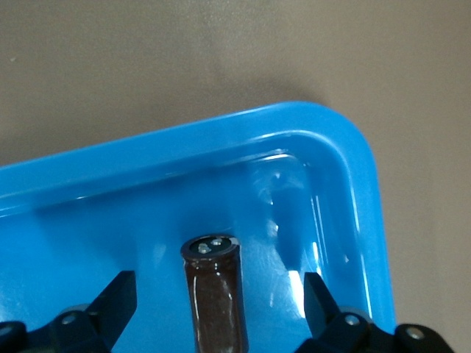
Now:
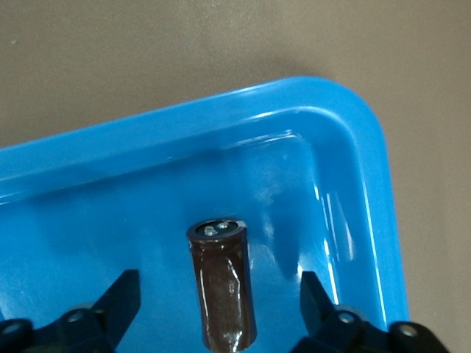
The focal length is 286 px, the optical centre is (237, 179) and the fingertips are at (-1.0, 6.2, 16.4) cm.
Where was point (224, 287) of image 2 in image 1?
[217, 304]
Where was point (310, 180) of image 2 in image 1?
[304, 196]
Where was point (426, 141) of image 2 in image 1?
[417, 159]
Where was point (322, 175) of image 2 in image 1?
[315, 191]
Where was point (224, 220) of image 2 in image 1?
[218, 236]
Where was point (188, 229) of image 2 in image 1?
[183, 244]
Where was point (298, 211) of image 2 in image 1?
[292, 224]
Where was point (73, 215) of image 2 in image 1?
[74, 225]
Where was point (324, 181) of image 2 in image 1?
[317, 196]
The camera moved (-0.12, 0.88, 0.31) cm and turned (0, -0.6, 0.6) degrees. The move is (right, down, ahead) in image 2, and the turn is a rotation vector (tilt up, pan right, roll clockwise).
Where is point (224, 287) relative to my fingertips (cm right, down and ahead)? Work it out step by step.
Same point in image 1: (217, 304)
Lens distortion: small
Corrected for the turn = (217, 304) rotated by (0, 0.6, -0.6) degrees = (221, 304)
Parallax in y = 304 − 287 = 17 px
Pixels from centre = 304 − 179 = 125 px
Depth = (focal length × move down − pixels from centre × move ahead) / parallax = (286 × 0.88 − 125 × 0.31) / 17 = (251.68 − 38.75) / 17 = 212.93 / 17 = 12.5 cm
Right of the camera = (x − centre x) × depth / focal length = (224 − 237) × 12.5 / 286 = -0.6 cm
Down from the camera = (y − centre y) × depth / focal length = (287 − 179) × 12.5 / 286 = 4.7 cm
From the fingertips = (right, down, depth) − fingertips = (-0.6, 4.7, 12.5) − (-1.0, 6.2, 16.4) = (0.4, -1.5, -3.9) cm
Between the fingers? maybe
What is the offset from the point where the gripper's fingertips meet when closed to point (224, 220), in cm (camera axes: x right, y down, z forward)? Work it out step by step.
Same point in image 1: (218, 236)
Lens distortion: small
Corrected for the turn = (218, 236) rotated by (0, 0.6, -0.6) degrees = (222, 236)
Parallax in y = 236 − 220 = 16 px
Pixels from centre = 236 − 179 = 57 px
Depth = (focal length × move down − pixels from centre × move ahead) / parallax = (286 × 0.88 − 57 × 0.31) / 16 = (251.68 − 17.67) / 16 = 234.01 / 16 = 14.6 cm
Right of the camera = (x − centre x) × depth / focal length = (224 − 237) × 14.6 / 286 = -0.7 cm
Down from the camera = (y − centre y) × depth / focal length = (220 − 179) × 14.6 / 286 = 2.1 cm
From the fingertips = (right, down, depth) − fingertips = (-0.7, 2.1, 14.6) − (-1.0, 6.2, 16.4) = (0.3, -4.1, -1.8) cm
Between the fingers? no
